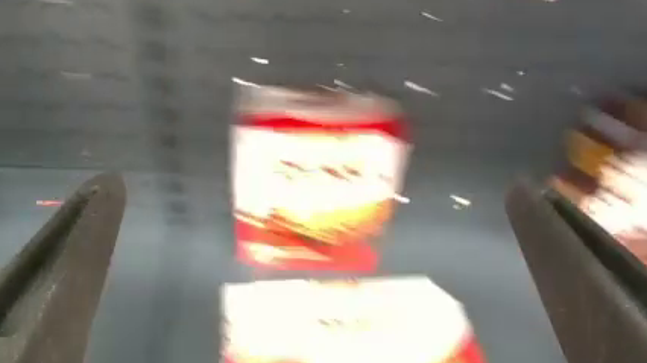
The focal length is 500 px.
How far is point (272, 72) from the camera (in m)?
0.353
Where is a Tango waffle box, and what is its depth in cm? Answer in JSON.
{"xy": [321, 149], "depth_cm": 33.4}
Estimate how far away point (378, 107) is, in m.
0.361
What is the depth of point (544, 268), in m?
0.106
